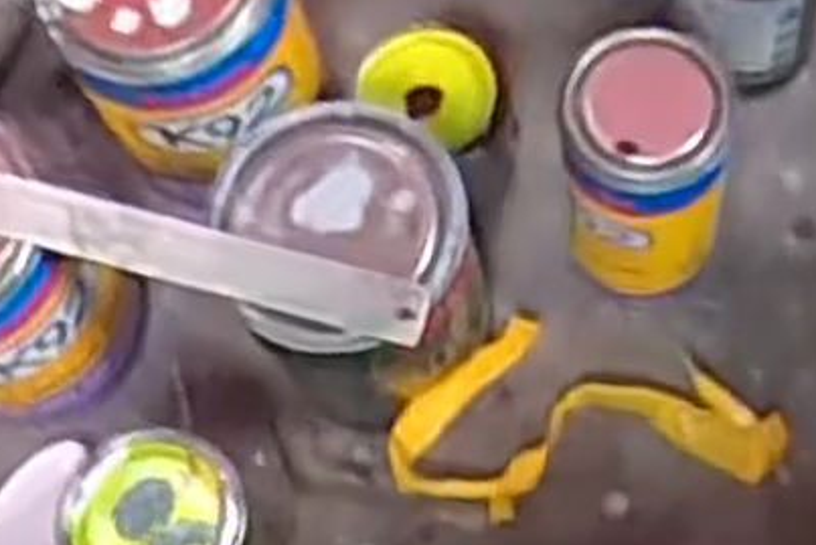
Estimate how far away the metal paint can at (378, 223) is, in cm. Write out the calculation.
Endpoints: (265, 121), (458, 359)
Physical span ≈ 13.5 cm
Apparent span = sqrt((458 - 265)^2 + (359 - 121)^2) = 306 px
Focal length ≈ 1560 px
Distance = focal length * physical span / apparent span = 1560 * 13.5 / 306 = 68.8 cm
